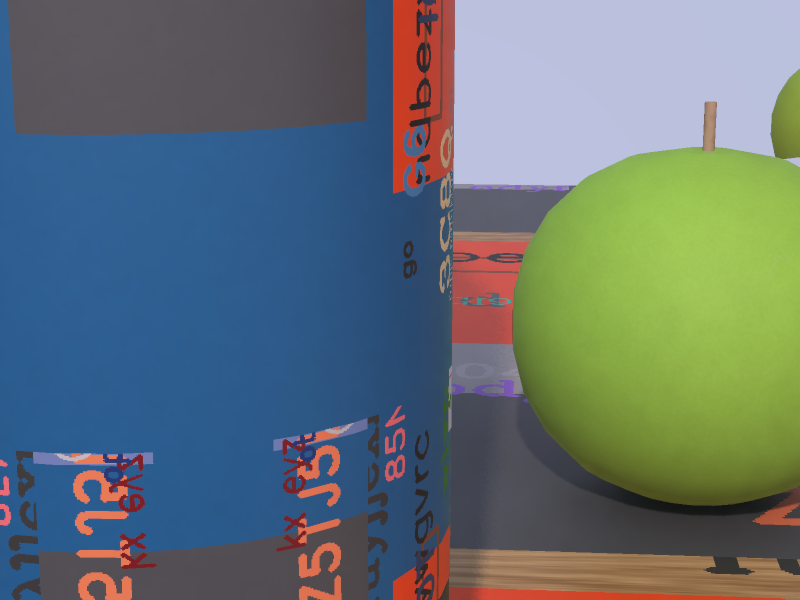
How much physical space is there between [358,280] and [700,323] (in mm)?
144

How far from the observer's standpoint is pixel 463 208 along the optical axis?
0.69 metres

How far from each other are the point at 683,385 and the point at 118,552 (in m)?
0.16

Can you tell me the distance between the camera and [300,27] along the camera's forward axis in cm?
15.8

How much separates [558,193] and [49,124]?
585 millimetres

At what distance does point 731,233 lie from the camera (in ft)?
0.99

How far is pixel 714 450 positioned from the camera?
1.005 ft

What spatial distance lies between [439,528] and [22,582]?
52mm

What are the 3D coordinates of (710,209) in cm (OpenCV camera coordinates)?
(6.1, -1.8, 30.6)

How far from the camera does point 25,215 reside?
157mm

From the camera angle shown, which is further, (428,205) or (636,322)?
(636,322)

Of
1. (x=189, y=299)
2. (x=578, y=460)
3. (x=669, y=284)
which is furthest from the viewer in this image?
(x=578, y=460)

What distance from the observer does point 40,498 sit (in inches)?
6.44

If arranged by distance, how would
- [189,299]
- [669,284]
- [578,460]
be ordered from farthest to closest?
[578,460]
[669,284]
[189,299]

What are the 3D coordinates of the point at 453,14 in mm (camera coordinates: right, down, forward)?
(6, -33, 184)

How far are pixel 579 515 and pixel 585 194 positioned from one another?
0.07 m

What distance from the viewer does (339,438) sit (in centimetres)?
17.1

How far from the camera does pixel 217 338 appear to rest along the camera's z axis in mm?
161

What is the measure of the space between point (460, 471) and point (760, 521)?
69mm

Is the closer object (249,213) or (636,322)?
(249,213)

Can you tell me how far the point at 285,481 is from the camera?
0.17 meters

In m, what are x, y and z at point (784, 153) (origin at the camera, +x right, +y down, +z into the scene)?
(0.168, -0.064, 0.685)
